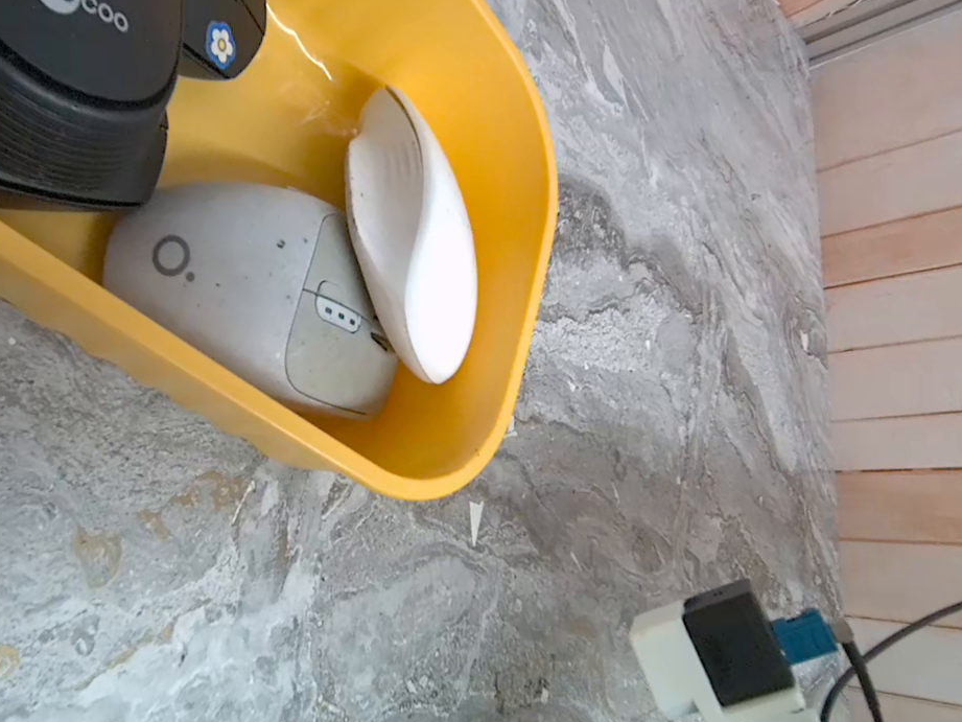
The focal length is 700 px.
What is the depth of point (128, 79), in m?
0.16
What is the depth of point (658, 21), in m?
0.49
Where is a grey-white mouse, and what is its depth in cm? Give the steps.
Location: (232, 258)
Edges: (147, 202), (397, 362)
Apparent span = √((397 - 147)² + (362 - 202)²) = 297 px
Physical span ≈ 9.2 cm
Distance = focal length · physical span / apparent span = 700 · 9.2 / 297 = 21.7 cm
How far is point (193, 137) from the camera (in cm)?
23.4
